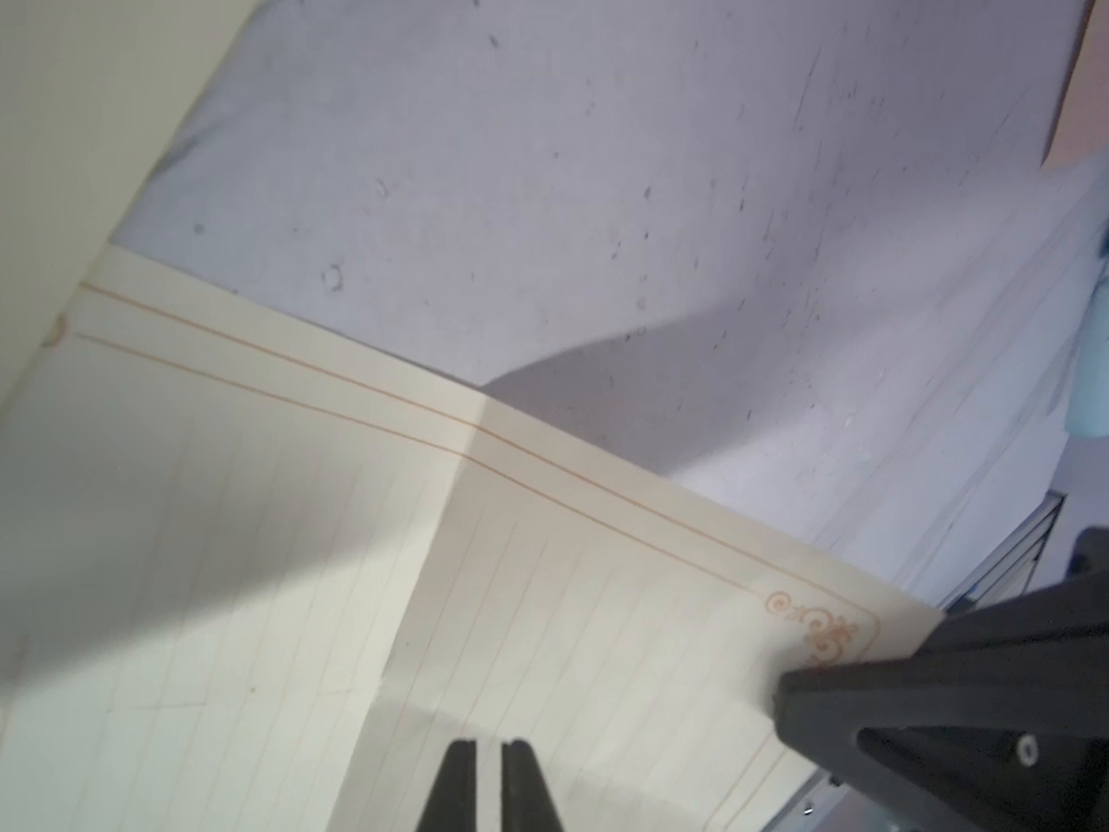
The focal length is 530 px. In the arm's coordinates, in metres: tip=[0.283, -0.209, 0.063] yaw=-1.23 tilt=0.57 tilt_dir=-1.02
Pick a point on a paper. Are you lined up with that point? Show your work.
Paper: pixel (268, 566)
Spot straight below the gripper: (399, 633)
Gap right in the picture ≈ -0.027 m
Gap up in the picture ≈ 0.026 m
Picture right, in the arm's axes = (cos(yaw), sin(yaw)) = (cos(-1.23), sin(-1.23)) = (0.334, -0.942)
Picture up, in the arm's axes = (-sin(yaw), cos(yaw)) = (0.942, 0.334)
Move = gap right · picture right + gap up · picture up = -0.027 · (0.334, -0.942) + 0.026 · (0.942, 0.334) = (0.015, 0.034) m
Target = tip + move = (0.283, -0.209) + (0.015, 0.034) = (0.298, -0.175) m
Distance to move = √(0.015² + 0.034²) = 0.037 m
Lined up (within 0.02 m)? 0.037 ≥ 0.02, so no
